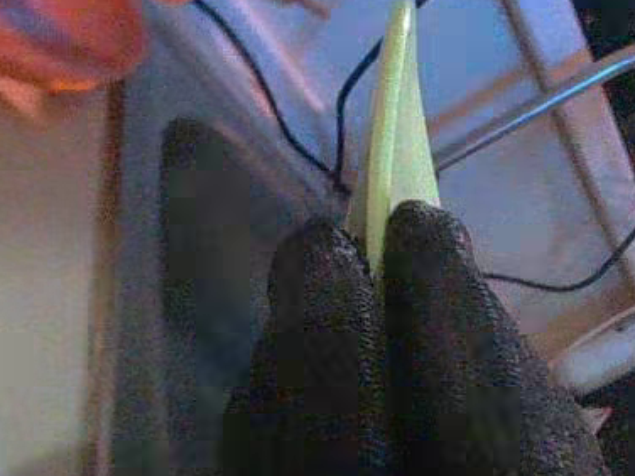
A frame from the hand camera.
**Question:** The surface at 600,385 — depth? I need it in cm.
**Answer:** Roughly 66.8 cm.

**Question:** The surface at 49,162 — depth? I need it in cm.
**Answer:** Roughly 21.9 cm.

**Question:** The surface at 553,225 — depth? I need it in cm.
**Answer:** Roughly 71.2 cm.

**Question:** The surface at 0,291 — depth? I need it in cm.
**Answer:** Roughly 17.0 cm.

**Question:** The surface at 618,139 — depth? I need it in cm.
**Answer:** Roughly 59.9 cm.

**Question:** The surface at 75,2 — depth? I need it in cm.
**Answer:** Roughly 27.3 cm.

